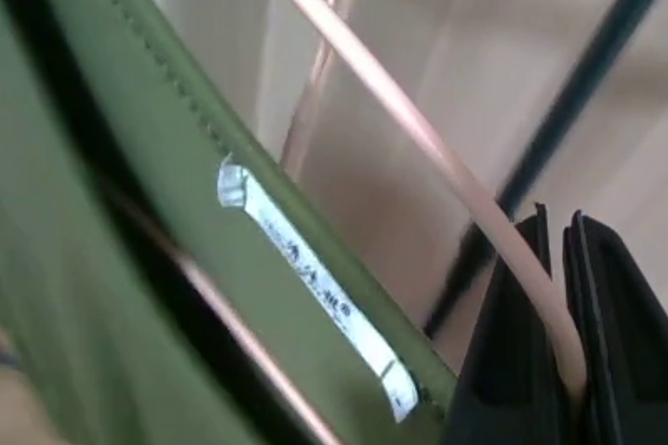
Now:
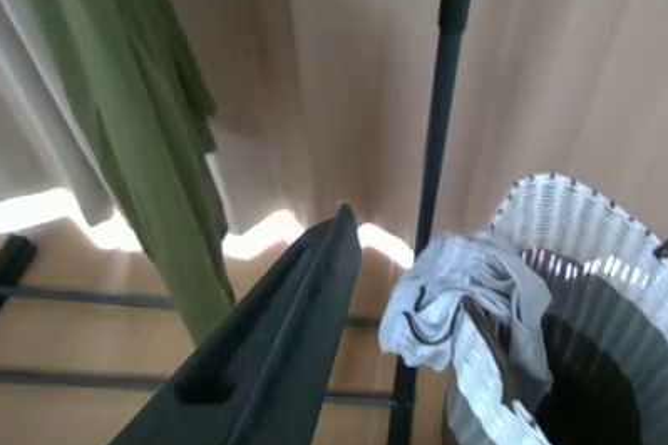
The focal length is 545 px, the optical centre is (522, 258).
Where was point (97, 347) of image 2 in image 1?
out of view
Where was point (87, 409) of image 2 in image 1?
out of view
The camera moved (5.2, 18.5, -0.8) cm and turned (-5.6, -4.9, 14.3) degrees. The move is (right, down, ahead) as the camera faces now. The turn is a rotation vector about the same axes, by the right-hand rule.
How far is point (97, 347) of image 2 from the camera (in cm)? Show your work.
Same point in image 1: out of view, so can't triangulate
Estimated depth ~ 84.3 cm
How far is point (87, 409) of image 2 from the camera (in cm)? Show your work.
Same point in image 1: out of view, so can't triangulate
Estimated depth ~ 80.3 cm
